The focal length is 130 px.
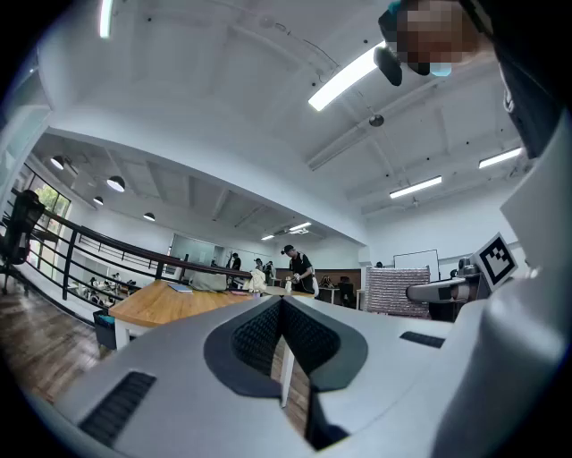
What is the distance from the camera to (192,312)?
523 millimetres

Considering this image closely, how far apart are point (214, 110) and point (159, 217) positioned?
513.0 centimetres

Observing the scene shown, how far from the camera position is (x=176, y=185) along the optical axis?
150.34 inches

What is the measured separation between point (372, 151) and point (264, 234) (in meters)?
5.413

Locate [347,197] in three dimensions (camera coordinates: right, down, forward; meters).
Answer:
(1.818, -0.899, 3.594)

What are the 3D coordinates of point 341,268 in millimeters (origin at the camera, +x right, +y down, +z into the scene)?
(1984, 1377, 4285)

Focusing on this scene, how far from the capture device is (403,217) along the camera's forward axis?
10.453 feet

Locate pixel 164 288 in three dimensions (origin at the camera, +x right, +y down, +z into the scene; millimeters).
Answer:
(-872, 437, 739)

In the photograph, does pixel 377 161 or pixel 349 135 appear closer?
pixel 349 135

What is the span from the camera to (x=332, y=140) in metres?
2.315

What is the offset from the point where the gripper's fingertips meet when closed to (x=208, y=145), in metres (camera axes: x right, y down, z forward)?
(-1.087, -1.253, 1.501)

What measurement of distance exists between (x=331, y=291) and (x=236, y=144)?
4.446 m

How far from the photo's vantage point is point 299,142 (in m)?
2.465

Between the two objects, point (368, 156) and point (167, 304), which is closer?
point (167, 304)

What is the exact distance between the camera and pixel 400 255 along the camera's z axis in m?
2.915

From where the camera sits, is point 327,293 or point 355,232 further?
point 327,293

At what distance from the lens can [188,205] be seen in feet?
16.035

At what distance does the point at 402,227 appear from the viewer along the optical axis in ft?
10.293

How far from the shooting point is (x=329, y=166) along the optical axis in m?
2.800

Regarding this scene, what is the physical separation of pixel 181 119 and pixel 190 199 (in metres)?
3.816

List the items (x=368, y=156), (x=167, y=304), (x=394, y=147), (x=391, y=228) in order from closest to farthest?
(x=167, y=304)
(x=394, y=147)
(x=368, y=156)
(x=391, y=228)

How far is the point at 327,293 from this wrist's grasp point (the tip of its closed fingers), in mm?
4488

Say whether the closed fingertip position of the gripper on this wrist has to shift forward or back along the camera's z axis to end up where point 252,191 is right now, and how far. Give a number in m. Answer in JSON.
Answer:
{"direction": "forward", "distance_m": 1.764}

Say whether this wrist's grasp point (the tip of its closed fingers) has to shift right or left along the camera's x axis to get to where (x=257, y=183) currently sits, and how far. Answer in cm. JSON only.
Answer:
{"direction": "left", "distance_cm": 40.2}

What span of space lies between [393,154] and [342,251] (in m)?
3.355

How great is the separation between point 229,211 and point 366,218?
5203 millimetres

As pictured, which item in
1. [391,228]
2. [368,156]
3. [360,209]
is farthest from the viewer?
[360,209]
